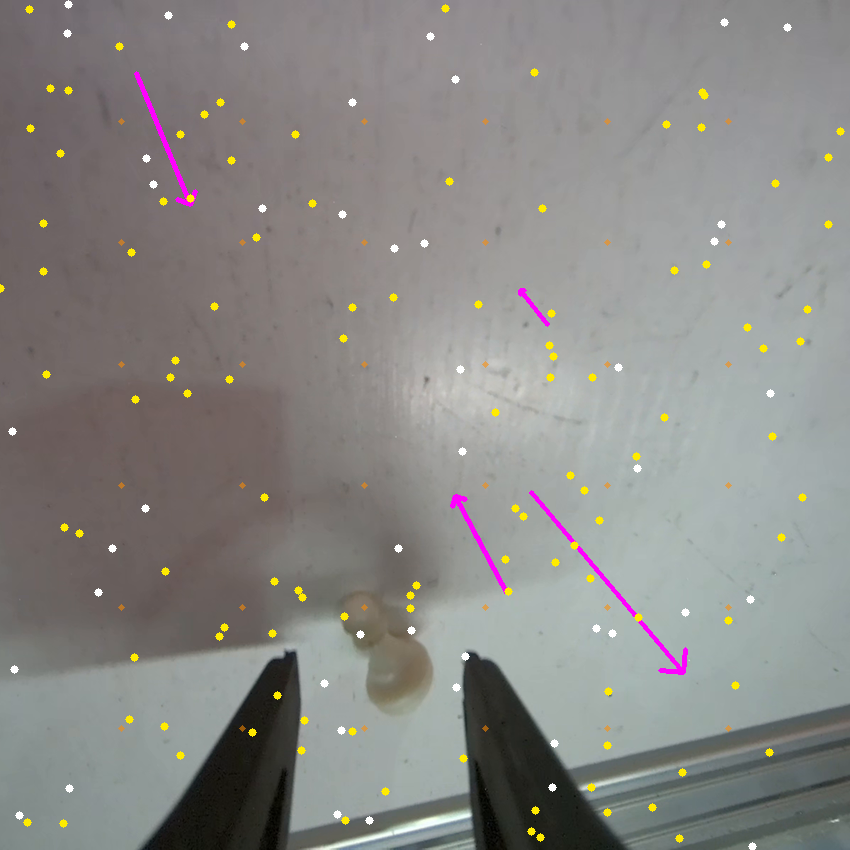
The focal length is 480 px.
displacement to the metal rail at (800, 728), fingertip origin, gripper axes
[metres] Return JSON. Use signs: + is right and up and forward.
{"right_m": 0.158, "up_m": -0.089, "forward_m": 0.046}
